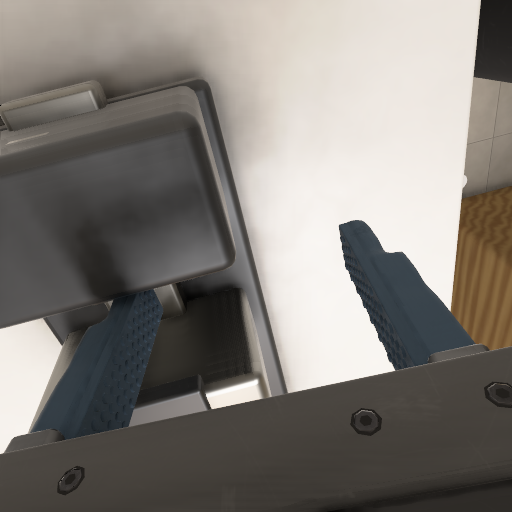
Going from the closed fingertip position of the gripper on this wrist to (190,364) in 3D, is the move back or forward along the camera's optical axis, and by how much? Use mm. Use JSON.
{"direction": "forward", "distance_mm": 24}

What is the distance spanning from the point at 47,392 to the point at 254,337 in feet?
0.344

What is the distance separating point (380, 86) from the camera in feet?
0.662

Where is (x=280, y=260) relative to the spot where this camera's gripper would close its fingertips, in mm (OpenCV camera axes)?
(21, -2, 95)

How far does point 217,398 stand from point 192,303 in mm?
65

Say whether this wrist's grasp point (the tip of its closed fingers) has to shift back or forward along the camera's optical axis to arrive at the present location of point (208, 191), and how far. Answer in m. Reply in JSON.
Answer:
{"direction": "back", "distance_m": 0.035}

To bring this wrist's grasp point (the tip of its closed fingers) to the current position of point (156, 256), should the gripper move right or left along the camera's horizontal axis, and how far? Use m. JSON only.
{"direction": "left", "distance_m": 0.030}

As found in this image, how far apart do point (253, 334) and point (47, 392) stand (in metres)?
0.105

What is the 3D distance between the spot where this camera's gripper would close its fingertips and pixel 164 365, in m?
0.068

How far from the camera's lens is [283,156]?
21.4 centimetres

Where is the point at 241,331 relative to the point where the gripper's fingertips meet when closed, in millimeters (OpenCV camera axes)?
(-3, 33, 35)

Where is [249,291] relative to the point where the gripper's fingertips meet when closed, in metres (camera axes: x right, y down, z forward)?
(0.000, 0.016, 0.075)

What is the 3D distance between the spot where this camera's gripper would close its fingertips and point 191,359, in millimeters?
59

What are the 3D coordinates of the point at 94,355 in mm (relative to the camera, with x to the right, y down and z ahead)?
(-49, 30, 113)

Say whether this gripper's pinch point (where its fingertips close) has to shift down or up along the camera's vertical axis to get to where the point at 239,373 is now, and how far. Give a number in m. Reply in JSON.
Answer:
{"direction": "down", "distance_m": 0.047}

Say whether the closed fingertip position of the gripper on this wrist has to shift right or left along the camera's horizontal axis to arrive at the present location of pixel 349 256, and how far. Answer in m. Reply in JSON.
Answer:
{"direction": "right", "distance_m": 0.038}

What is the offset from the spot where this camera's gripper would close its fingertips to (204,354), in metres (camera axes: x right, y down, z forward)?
(-0.021, 0.043, 0.027)

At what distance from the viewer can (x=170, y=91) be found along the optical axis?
0.151m

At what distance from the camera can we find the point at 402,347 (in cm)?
8.7

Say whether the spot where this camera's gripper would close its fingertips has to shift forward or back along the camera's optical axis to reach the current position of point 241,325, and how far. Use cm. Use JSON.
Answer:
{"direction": "forward", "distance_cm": 3.9}
